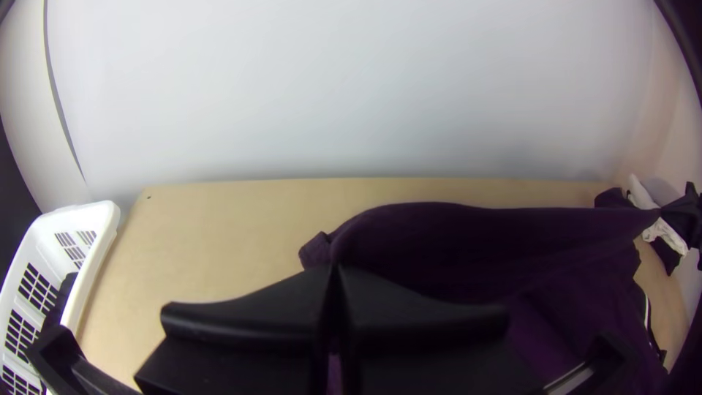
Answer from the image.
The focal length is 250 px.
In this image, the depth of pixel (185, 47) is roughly 11.3 inches.
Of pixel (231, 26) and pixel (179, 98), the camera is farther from pixel (179, 98).
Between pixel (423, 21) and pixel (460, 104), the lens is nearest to pixel (423, 21).
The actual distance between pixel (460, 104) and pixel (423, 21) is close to 6.1 inches.
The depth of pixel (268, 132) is 15.6 inches.
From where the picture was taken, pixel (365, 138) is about 16.1 inches away.
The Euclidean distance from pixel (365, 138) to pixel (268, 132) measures 6.3 inches.
